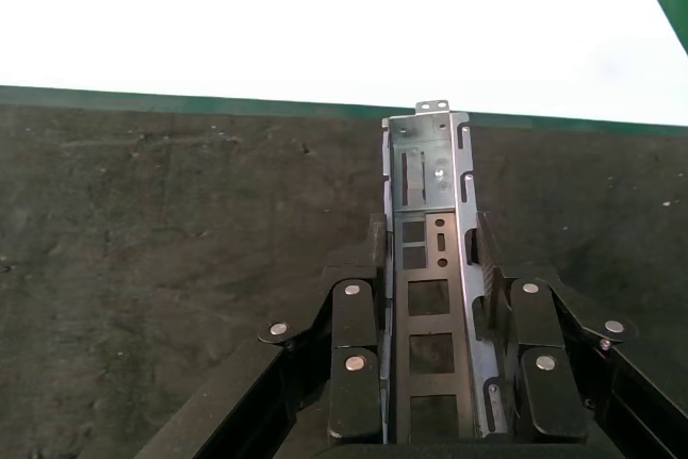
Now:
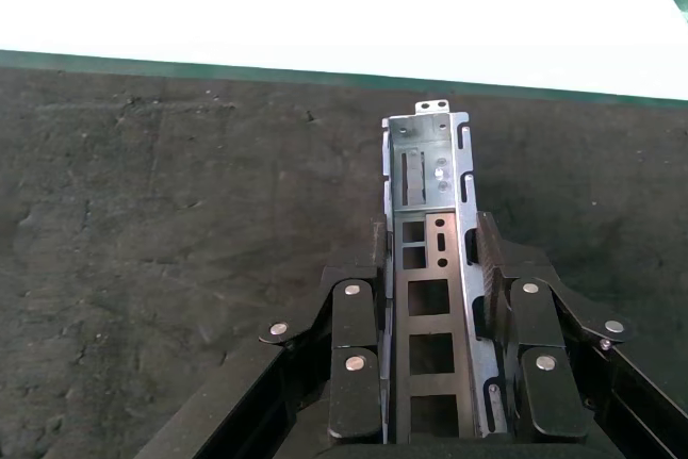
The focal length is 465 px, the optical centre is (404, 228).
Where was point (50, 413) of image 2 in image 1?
[81, 421]
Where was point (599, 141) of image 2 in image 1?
[573, 168]
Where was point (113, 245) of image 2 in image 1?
[131, 272]
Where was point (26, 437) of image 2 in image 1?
[61, 441]
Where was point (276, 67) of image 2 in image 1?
[275, 99]
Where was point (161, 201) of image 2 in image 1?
[172, 231]
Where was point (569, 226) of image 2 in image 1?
[541, 250]
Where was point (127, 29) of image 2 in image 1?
[138, 64]
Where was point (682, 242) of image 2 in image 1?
[645, 264]
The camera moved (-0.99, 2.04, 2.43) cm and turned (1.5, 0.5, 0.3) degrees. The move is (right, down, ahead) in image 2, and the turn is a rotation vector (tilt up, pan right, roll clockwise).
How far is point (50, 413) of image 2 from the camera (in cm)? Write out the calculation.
Match in image 1: (81, 421)
Lens distortion: small
Corrected for the turn = (81, 421) rotated by (-1.5, -0.5, -0.3) degrees = (72, 438)
Shift in y = 438 - 413 = 25 px
Pixels from centre = 438 - 228 = 210 px
Depth = (focal length * move down - pixels from centre * move ahead) / shift = (465 * 2.04 - 210 * 2.43) / 25 = (948.6 - 510.3) / 25 = 438.3 / 25 = 17.5 cm
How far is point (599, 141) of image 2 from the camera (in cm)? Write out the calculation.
Match in image 1: (573, 168)
Lens distortion: small
Corrected for the turn = (573, 168) rotated by (-1.5, -0.5, -0.3) degrees = (568, 180)
Shift in y = 180 - 141 = 39 px
Pixels from centre = 180 - 228 = -48 px
Depth = (focal length * move down - pixels from centre * move ahead) / shift = (465 * 2.04 - (-48) * 2.43) / 39 = (948.6 - (-116.64)) / 39 = 1065.24 / 39 = 27.3 cm
